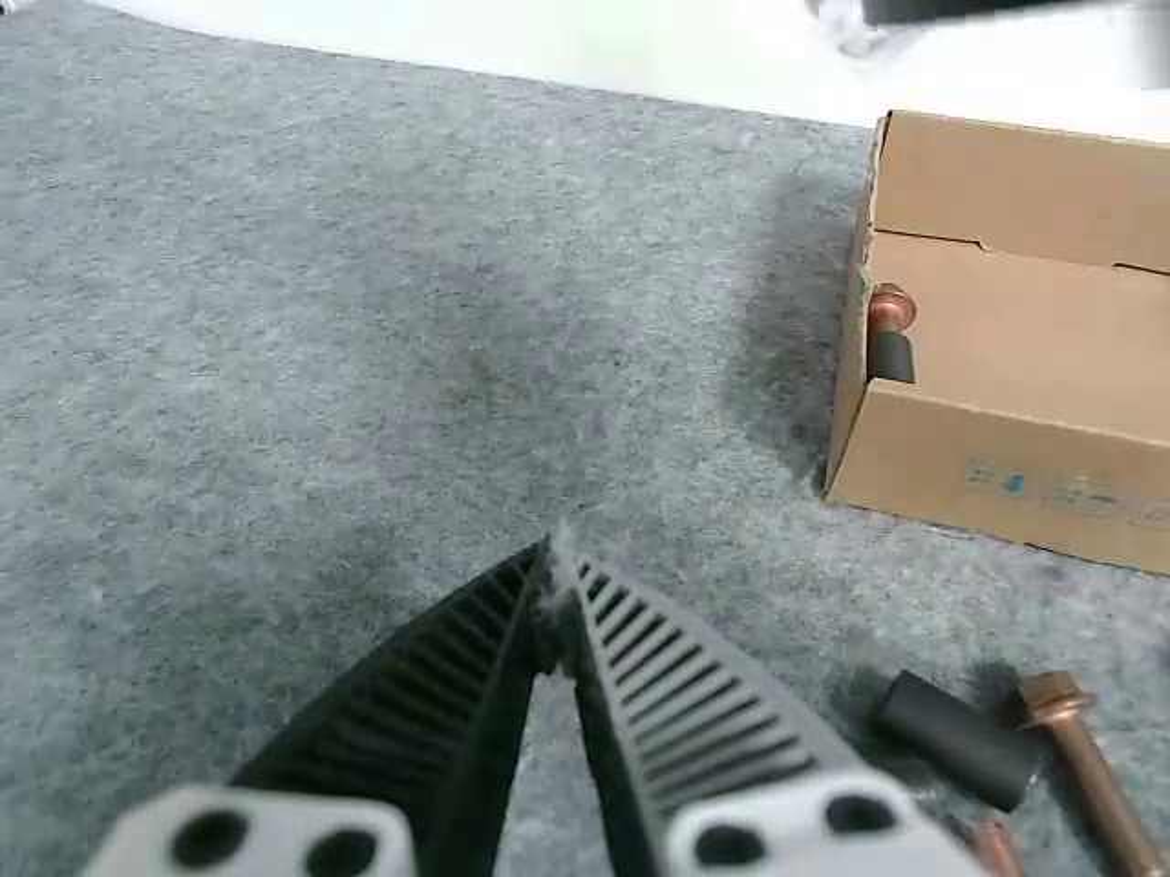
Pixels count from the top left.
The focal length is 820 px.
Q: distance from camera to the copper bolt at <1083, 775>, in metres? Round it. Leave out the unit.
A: 0.19
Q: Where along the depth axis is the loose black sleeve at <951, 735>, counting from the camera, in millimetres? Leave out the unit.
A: 186
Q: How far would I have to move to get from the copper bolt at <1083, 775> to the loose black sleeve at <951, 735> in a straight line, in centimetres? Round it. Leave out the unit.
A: 3
